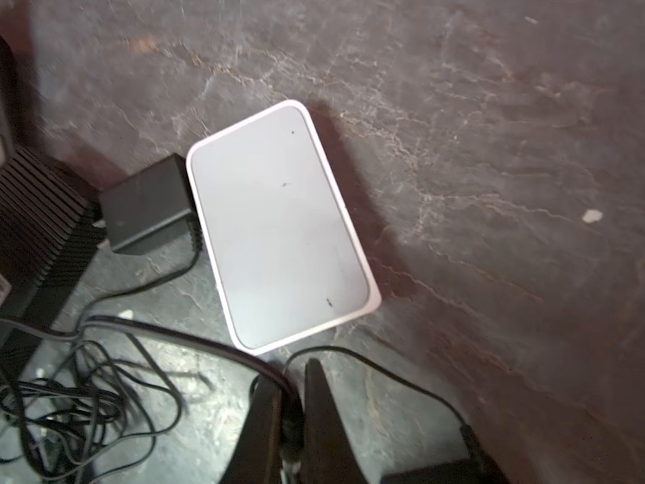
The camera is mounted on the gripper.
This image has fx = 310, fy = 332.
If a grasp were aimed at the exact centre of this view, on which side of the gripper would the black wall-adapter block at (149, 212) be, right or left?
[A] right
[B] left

B

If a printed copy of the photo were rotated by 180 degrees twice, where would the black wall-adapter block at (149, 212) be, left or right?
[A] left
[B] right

A

